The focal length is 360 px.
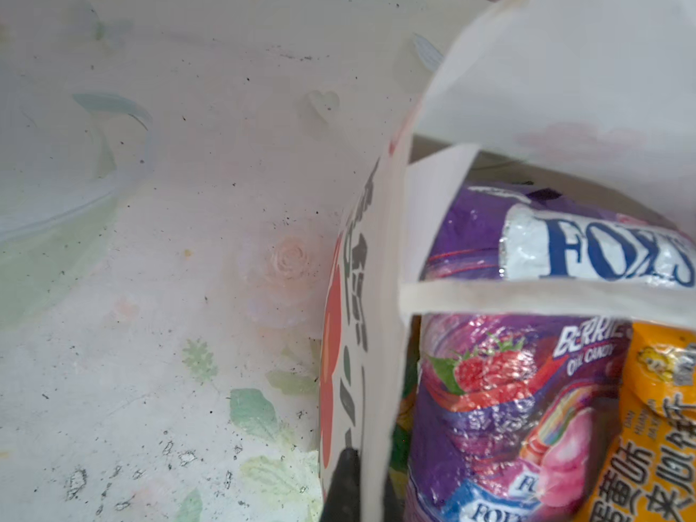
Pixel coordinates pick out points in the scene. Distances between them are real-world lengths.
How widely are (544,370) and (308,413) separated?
251 millimetres

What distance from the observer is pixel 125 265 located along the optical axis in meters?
0.291

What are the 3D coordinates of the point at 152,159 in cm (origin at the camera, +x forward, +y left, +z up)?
(31.0, 16.3, 7.9)

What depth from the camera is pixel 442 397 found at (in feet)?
0.373

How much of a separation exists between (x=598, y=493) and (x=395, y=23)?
463 mm

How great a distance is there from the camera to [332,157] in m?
0.372

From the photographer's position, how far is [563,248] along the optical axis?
103 millimetres

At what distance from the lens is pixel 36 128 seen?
0.931 feet

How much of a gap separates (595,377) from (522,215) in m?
0.062

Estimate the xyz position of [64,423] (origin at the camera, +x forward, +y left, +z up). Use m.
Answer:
(0.262, 0.200, -0.108)

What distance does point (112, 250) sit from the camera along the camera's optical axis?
28.9cm

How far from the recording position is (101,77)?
0.306 meters

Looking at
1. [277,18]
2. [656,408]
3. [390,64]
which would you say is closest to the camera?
[656,408]

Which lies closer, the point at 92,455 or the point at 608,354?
the point at 608,354

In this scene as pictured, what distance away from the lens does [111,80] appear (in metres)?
0.309

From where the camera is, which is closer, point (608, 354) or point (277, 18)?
point (608, 354)

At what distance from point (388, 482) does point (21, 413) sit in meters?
0.297

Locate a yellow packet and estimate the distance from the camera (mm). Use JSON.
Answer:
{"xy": [666, 456], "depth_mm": 115}
